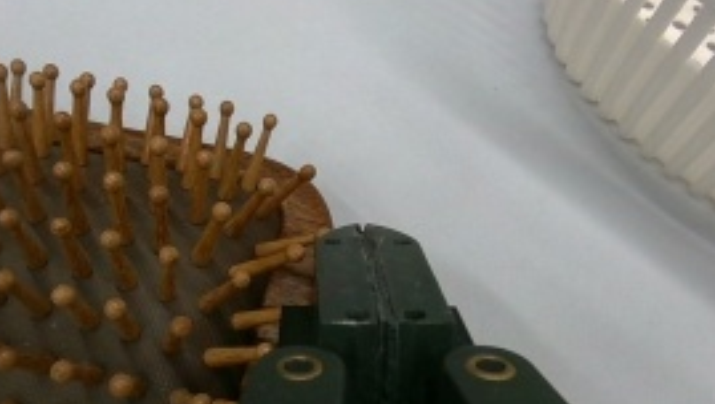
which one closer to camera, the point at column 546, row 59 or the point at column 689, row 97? the point at column 689, row 97
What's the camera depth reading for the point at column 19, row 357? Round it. 8 centimetres
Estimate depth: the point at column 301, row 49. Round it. 17 centimetres
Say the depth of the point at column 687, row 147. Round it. 14 centimetres
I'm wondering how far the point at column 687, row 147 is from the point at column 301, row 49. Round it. 10 centimetres
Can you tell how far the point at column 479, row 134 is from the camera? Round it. 16 centimetres
